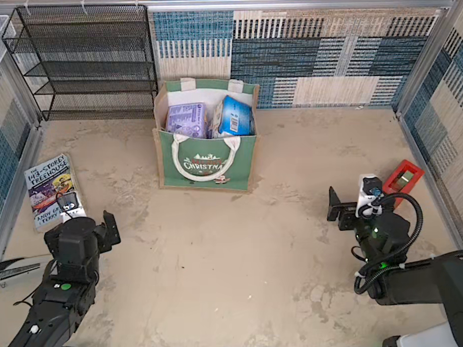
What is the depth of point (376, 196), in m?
0.76
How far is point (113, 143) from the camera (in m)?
1.16
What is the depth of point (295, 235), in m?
0.96
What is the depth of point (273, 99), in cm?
124.9
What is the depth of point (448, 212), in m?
1.04
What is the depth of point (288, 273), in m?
0.90
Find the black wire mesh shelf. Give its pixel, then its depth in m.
(79, 61), 1.118 m
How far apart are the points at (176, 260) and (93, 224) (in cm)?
31.5
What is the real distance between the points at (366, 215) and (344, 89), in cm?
55.1
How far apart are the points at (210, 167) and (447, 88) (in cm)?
68.3
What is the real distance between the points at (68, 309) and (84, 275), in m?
0.07
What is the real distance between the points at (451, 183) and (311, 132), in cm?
40.0
